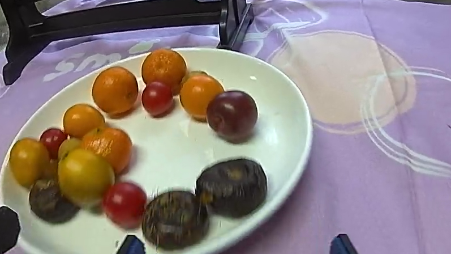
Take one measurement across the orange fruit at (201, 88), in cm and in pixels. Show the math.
Real size: about 3.5 cm
Edges: (186, 110), (210, 76)
Size in the image = sqrt((210 - 186)^2 + (110 - 76)^2) = 42 px
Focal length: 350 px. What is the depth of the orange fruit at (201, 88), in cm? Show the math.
Depth = focal length * real size / size in the image = 350 * 3.5 / 42 = 29.2 cm
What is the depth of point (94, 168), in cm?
21.6
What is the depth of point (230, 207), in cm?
20.9
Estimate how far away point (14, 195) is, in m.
0.232
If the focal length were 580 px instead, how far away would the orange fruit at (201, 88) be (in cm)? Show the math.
Depth = focal length * real size / size in the image = 580 * 3.5 / 42 = 48.3 cm
